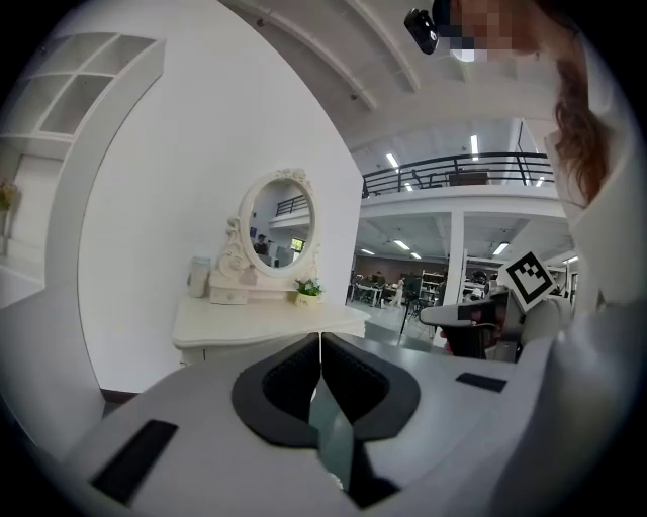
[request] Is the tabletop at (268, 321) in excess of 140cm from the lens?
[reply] no
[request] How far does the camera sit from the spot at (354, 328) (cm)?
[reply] Depth: 81.3cm.
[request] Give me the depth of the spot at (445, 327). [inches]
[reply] About 6.5in from the camera.
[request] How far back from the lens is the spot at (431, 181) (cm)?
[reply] Maybe 266.8cm.
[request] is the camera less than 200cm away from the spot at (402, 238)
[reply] no
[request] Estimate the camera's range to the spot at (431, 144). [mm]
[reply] About 2907mm.
